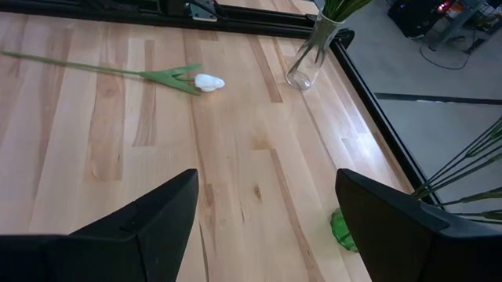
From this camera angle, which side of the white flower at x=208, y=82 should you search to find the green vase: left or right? right
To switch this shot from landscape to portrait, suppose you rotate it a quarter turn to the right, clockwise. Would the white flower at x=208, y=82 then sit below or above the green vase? above
